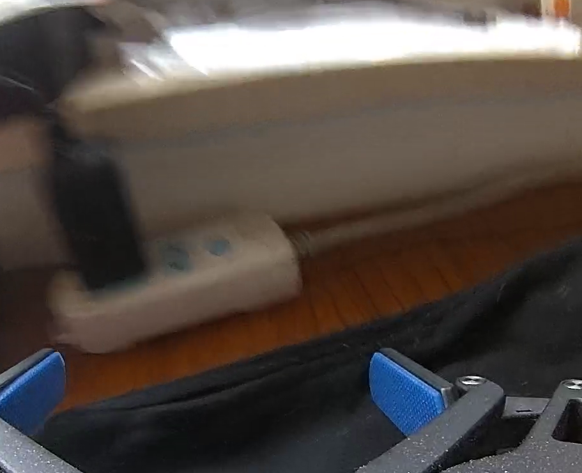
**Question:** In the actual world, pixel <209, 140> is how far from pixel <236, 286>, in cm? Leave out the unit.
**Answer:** 7.8

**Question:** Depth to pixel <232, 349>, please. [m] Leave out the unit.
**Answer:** 0.229

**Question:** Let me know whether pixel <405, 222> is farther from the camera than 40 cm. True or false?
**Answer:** false

